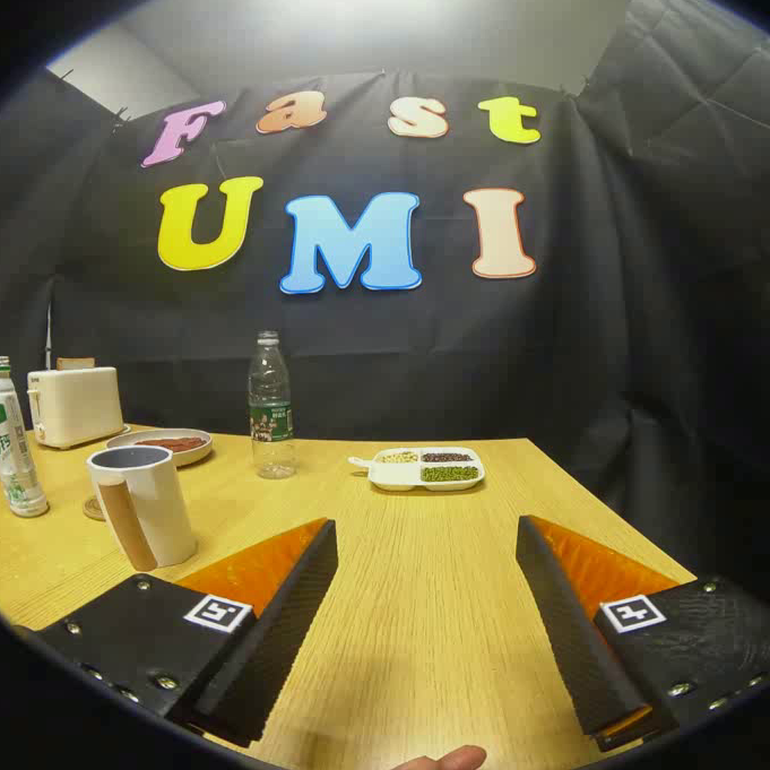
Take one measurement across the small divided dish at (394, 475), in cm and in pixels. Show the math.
Physical span ~ 16.3 cm
Edges: (367, 471), (484, 467)
Span in the image = sqrt((484 - 367)**2 + (471 - 467)**2) = 117 px
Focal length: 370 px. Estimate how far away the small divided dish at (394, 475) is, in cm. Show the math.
Depth = focal length * physical span / span in the image = 370 * 16.3 / 117 = 51.5 cm
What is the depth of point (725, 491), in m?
0.56
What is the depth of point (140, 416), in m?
0.79
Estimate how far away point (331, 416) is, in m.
0.85
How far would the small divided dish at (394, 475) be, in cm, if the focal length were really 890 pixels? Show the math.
Depth = focal length * physical span / span in the image = 890 * 16.3 / 117 = 124.0 cm
